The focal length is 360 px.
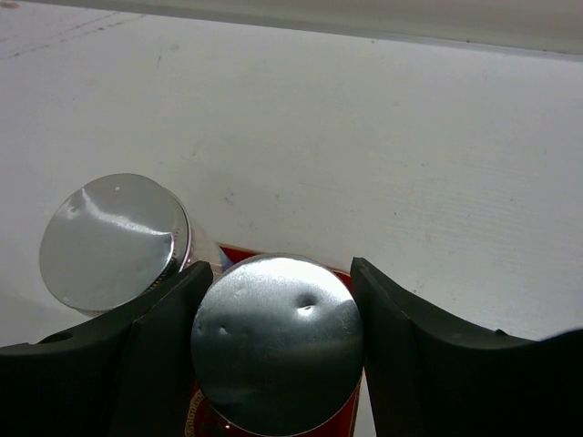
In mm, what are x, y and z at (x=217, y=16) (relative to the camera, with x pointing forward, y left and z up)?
(410, 88, 237)

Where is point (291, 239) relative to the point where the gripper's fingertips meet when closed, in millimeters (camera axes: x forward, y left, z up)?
(146, -3, 4)

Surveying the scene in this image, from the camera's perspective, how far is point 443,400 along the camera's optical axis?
0.060 m

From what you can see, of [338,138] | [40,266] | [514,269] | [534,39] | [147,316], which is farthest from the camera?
[534,39]

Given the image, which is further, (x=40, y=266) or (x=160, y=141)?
(x=160, y=141)

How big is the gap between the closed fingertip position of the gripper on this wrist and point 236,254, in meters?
0.133

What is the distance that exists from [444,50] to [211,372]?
1.256 ft

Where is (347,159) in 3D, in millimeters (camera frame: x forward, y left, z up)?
(321, -49, 55)

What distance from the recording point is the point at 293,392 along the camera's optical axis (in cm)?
10.0

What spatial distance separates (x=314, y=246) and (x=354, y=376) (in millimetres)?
190

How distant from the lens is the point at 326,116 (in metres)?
0.341

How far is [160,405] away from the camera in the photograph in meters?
0.094

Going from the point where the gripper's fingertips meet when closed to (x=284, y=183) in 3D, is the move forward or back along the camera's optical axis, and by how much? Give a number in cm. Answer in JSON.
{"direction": "forward", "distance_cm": 16.7}

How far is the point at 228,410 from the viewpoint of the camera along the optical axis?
99 mm

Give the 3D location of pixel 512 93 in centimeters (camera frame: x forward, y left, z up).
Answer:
(33.5, -20.7, 12.1)

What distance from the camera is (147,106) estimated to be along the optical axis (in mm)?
365

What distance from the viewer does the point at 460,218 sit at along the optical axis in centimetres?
29.1

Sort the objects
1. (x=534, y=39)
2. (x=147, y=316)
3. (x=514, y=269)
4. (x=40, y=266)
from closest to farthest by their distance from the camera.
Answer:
(x=147, y=316) → (x=40, y=266) → (x=514, y=269) → (x=534, y=39)

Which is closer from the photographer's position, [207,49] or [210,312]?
[210,312]

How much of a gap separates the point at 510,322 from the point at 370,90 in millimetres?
236

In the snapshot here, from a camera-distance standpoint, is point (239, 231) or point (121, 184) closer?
point (121, 184)

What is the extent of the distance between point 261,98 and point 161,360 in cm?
30.6

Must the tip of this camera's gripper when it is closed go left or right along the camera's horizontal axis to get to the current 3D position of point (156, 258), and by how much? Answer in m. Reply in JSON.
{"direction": "left", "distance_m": 0.047}

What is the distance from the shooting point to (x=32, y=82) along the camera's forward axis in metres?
0.394

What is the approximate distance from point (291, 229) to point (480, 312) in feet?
0.512

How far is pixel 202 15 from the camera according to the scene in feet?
1.355

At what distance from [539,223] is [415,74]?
18.0 cm
